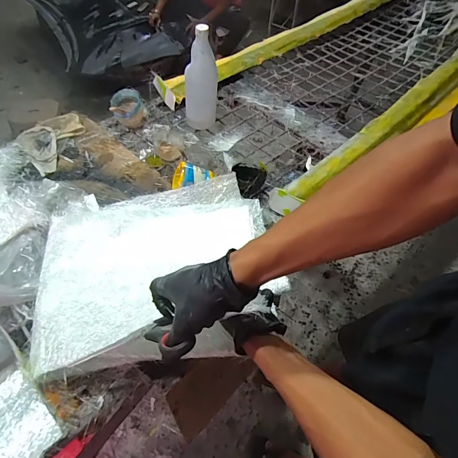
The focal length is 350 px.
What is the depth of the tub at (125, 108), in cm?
92.6
